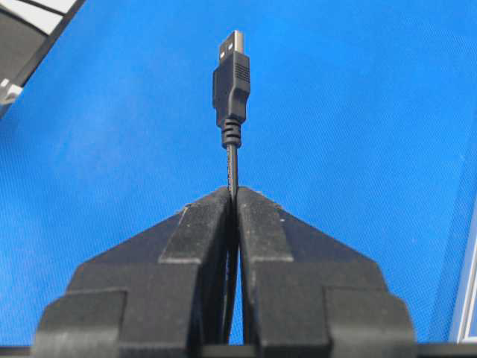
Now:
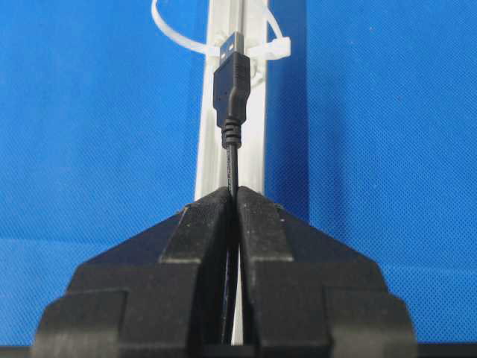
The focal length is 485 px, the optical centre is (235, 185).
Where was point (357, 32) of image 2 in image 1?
out of view
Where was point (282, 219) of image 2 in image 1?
on the gripper
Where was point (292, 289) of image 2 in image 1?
on the gripper
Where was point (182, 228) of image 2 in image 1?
on the gripper
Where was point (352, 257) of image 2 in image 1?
on the gripper
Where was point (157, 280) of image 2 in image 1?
on the gripper
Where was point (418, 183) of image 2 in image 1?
out of view
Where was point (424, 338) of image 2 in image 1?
out of view
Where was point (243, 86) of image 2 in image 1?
moved
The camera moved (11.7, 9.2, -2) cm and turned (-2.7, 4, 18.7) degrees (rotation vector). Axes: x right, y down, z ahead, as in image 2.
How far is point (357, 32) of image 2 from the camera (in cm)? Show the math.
Match in image 1: out of view, so can't triangulate
Depth ≈ 26.7 cm
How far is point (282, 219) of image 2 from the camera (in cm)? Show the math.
Match in image 1: it moves with the camera, so can't triangulate
Depth ≈ 11.4 cm
